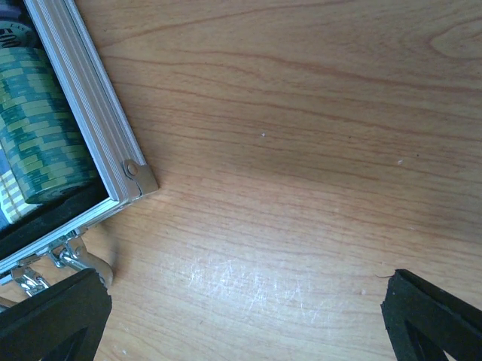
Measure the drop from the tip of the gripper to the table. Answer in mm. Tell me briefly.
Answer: The fingertips are 50 millimeters off the table.
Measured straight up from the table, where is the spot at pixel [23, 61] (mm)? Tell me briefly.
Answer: Measured up from the table, the spot at pixel [23, 61] is at 36 millimeters.
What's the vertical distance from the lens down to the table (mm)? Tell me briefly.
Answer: The lens's height over the table is 134 millimeters.
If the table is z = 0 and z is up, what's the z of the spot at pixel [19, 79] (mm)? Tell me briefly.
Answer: Relative to the table, the height of the spot at pixel [19, 79] is 39 millimeters.
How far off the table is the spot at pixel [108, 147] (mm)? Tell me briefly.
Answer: Measured up from the table, the spot at pixel [108, 147] is at 25 millimeters.
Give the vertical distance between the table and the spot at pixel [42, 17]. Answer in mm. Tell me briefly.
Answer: The spot at pixel [42, 17] is 30 millimeters above the table.
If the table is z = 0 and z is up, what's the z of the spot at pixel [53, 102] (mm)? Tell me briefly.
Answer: Measured up from the table, the spot at pixel [53, 102] is at 31 millimeters.
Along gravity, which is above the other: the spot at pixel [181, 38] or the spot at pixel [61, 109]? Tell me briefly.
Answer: The one that's higher is the spot at pixel [61, 109].
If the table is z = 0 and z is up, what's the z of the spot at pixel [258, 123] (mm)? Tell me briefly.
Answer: The spot at pixel [258, 123] is 0 millimeters above the table.
